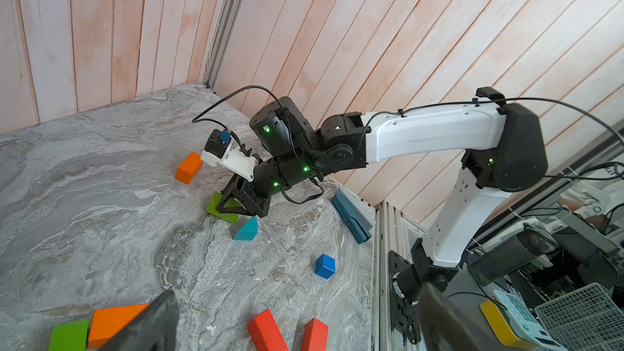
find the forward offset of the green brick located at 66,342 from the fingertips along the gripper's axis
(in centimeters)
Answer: 7.9cm
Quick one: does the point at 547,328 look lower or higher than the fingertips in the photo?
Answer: Lower
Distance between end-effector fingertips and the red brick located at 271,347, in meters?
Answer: 0.313m
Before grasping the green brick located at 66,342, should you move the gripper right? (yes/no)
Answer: No
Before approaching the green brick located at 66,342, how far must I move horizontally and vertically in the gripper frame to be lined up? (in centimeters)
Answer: 23.6cm left; 18.1cm down
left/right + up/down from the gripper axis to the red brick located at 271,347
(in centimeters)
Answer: 3.6cm left; 28.3cm down
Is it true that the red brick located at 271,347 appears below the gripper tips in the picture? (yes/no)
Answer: Yes
